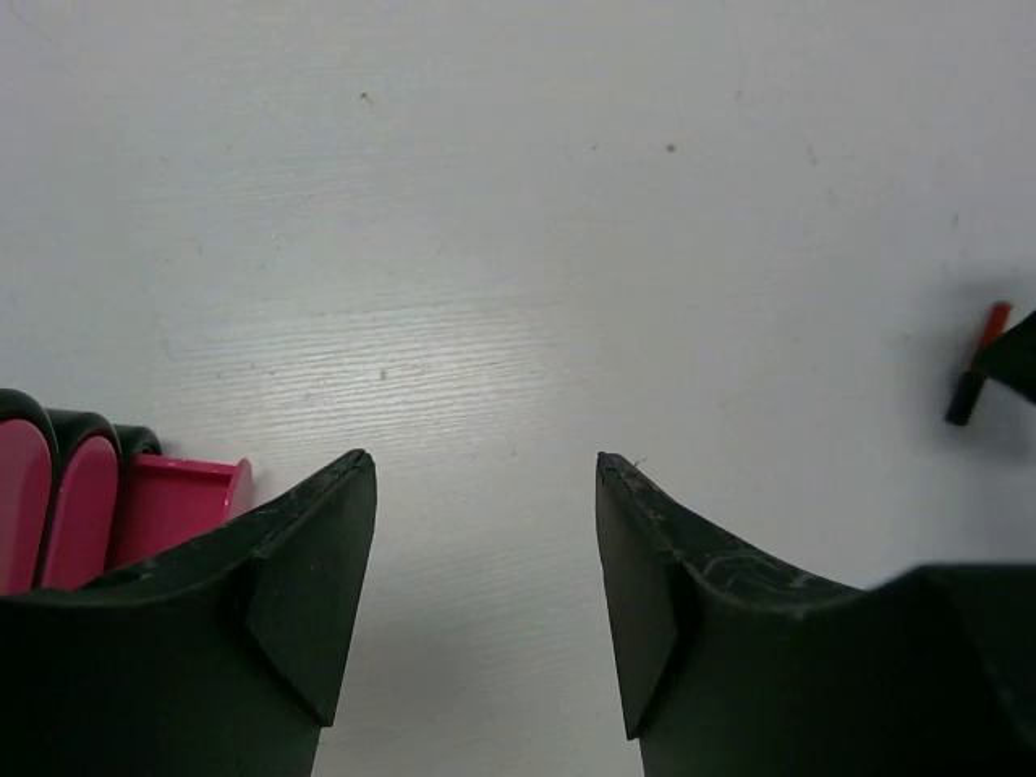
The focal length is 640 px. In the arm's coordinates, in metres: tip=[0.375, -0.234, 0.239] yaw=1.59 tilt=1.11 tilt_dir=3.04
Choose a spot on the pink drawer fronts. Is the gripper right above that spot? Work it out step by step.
Pink drawer fronts: at (73, 504)
Where the gripper would land: (405, 501)
Error right in the picture ≈ -0.130 m
Error up in the picture ≈ -0.007 m
Picture right, in the arm's axes = (cos(yaw), sin(yaw)) = (cos(1.59), sin(1.59)) = (-0.019, 1.000)
Picture up, in the arm's axes = (-sin(yaw), cos(yaw)) = (-1.000, -0.019)
Move = error right × picture right + error up × picture up = -0.130 × (-0.019, 1.000) + (-0.007) × (-1.000, -0.019) = (0.009, -0.130) m
New position = tip + move = (0.375, -0.234) + (0.009, -0.130) = (0.384, -0.364) m
Length of the move = √(0.009² + (-0.130)²) = 0.130 m
Lined up (within 0.02 m)? 0.130 ≥ 0.02, so no
